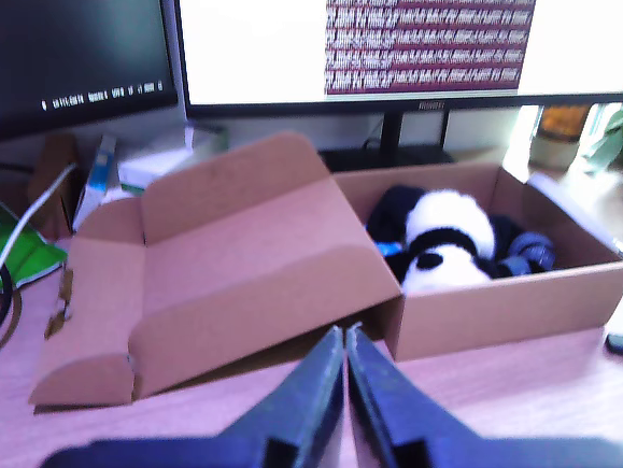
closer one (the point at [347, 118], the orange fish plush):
Can't see any orange fish plush
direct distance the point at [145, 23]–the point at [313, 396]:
45.5 cm
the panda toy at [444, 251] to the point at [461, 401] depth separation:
6.1 cm
